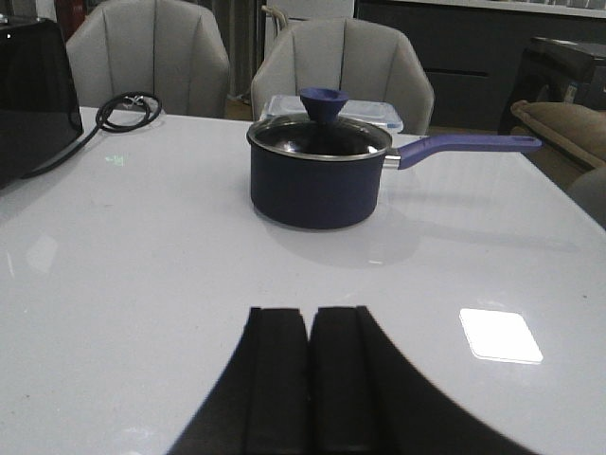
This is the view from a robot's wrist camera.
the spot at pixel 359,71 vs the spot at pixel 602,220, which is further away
spot at pixel 359,71

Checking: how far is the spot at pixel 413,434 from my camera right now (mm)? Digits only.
73

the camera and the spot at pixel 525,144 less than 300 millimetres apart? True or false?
False.

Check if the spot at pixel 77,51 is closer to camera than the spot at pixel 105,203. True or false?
False.

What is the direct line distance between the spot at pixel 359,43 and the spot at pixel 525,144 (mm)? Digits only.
882

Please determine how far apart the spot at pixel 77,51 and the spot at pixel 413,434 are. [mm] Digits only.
1592

